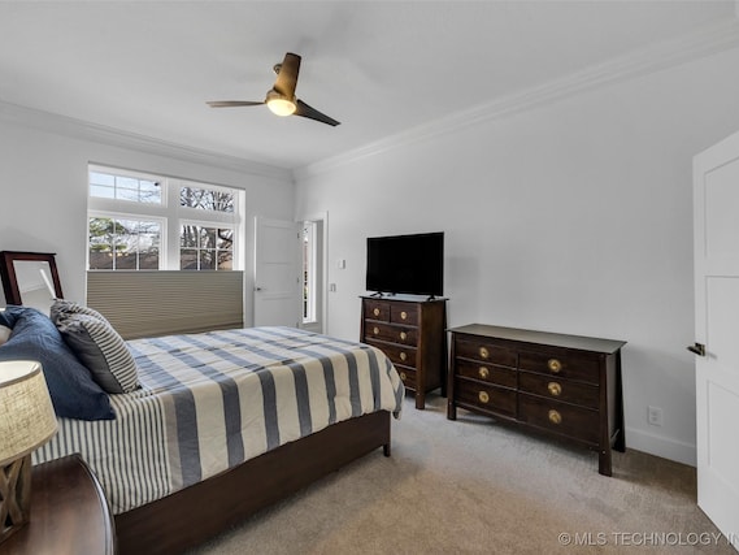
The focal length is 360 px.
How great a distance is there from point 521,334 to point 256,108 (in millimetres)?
3060

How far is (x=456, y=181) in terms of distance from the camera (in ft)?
11.6

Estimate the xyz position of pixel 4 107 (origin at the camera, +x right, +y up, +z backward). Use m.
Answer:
(-3.21, 1.50, -3.29)

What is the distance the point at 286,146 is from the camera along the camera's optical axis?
14.3 feet

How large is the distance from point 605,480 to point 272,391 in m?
2.03

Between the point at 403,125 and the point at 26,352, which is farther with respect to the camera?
the point at 403,125

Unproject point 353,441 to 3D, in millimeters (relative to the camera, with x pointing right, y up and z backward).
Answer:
(-93, -1005, -2225)

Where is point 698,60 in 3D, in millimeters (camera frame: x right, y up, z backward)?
(2110, 1392, -2252)

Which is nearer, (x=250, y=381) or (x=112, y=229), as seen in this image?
(x=250, y=381)

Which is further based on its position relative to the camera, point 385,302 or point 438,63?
point 385,302

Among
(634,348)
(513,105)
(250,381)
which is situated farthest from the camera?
(513,105)

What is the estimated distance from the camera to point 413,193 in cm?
389

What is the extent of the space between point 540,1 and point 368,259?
102 inches

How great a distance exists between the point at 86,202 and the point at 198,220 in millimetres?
1135

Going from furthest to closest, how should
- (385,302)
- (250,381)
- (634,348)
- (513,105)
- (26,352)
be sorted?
(385,302)
(513,105)
(634,348)
(250,381)
(26,352)

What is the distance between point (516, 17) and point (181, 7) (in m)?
1.93

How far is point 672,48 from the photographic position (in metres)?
2.28

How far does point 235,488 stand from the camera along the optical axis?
171 cm

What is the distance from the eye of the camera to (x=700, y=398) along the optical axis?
1857 mm

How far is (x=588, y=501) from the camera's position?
1.93m

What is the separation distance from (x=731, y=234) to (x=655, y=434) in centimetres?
152

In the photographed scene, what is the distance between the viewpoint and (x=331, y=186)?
485cm

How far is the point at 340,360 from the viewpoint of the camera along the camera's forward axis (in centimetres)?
220
